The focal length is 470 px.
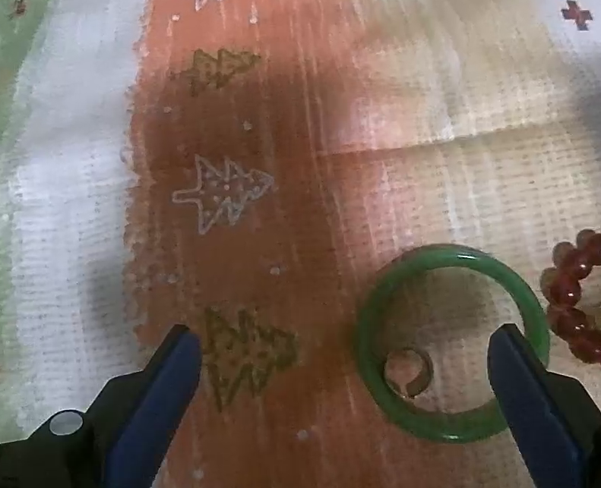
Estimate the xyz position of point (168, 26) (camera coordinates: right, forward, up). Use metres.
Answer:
(-0.072, 0.219, 0.112)

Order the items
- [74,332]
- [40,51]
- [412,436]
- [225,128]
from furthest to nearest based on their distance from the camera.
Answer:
[40,51]
[225,128]
[74,332]
[412,436]

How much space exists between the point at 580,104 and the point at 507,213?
0.230 ft

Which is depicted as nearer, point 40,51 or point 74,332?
point 74,332

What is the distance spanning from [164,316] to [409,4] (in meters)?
0.185

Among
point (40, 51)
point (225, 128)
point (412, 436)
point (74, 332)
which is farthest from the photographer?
point (40, 51)

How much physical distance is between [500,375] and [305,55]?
0.163 metres

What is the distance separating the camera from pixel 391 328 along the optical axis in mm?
167

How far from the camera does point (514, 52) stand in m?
0.192

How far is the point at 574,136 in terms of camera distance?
178 mm

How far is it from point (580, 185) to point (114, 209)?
0.199 meters

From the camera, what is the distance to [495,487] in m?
0.145

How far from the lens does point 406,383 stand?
0.160 meters

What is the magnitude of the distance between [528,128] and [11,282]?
0.243 metres

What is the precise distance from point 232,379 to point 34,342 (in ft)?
0.301

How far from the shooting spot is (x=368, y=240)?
17.7cm

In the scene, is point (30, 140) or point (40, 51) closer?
point (30, 140)

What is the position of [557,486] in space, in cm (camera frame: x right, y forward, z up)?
(4.6, 6.8, -4.6)

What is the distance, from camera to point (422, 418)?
155 mm

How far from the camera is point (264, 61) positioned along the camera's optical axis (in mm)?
205

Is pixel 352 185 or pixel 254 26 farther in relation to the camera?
pixel 254 26

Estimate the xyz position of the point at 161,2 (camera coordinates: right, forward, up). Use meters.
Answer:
(-0.080, 0.225, 0.131)

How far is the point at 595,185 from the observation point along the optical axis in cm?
17.1
